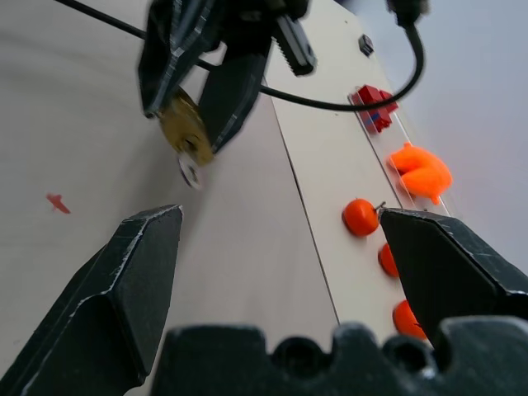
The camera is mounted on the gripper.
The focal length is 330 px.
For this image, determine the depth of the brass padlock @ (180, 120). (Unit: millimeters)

107 millimeters

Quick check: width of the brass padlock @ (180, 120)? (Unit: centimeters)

1.4 centimeters

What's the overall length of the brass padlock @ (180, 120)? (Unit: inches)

0.9 inches

